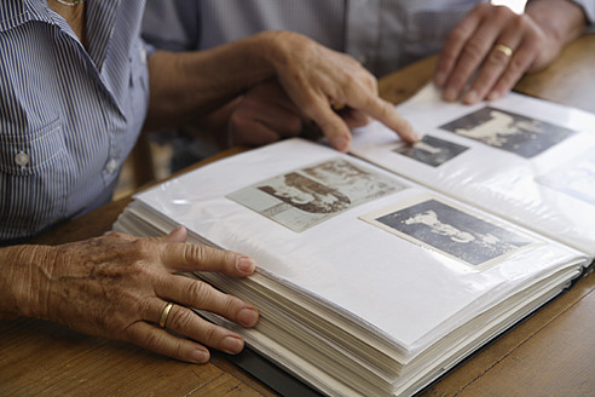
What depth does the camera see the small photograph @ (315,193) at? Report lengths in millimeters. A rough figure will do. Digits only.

619

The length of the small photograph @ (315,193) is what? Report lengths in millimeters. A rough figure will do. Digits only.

120

